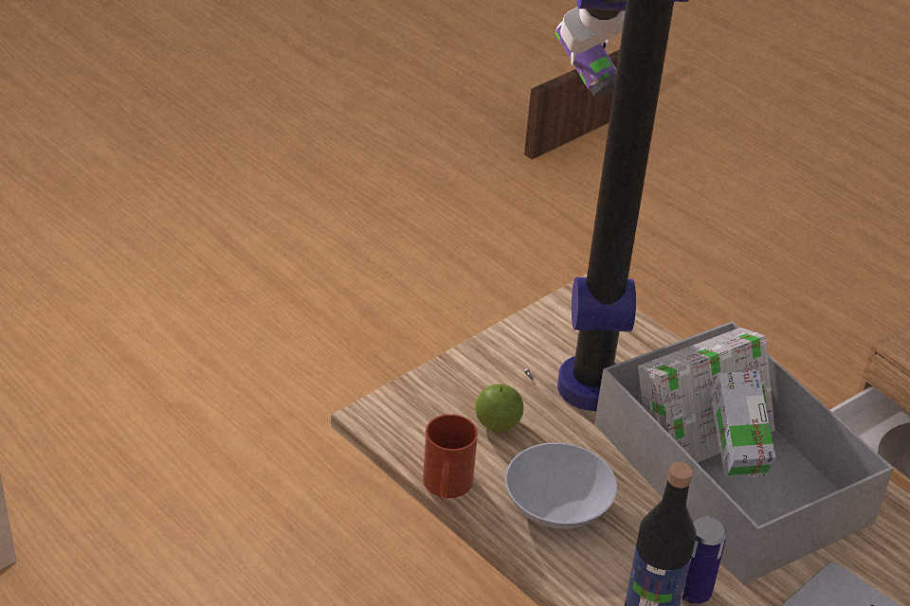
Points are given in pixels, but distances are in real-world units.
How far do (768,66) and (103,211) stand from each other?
2.286m

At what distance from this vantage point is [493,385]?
241.7 centimetres

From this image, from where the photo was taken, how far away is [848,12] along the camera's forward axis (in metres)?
5.471

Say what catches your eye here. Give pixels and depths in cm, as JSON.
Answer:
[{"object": "mug", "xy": [449, 455], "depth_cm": 225.6}, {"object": "box", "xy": [742, 424], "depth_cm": 224.2}]

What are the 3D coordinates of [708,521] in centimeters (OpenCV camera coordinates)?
(35.5, 30.6, 212.4)

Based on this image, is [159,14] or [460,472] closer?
[460,472]

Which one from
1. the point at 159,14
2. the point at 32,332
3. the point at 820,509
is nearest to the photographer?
the point at 820,509

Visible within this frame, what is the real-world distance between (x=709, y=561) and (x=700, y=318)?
199.8cm

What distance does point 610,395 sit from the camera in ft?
7.827

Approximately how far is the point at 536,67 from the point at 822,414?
2.870 meters

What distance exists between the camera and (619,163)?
2.200m

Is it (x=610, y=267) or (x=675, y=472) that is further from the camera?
(x=610, y=267)

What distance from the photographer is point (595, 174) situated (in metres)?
4.571

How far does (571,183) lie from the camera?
452.8 cm

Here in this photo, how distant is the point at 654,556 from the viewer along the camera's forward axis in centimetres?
201.9

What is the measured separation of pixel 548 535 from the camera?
89.21 inches

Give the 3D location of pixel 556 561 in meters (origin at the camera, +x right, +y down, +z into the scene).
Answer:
(0.150, 0.379, 2.228)

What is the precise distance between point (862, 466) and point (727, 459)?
217 millimetres
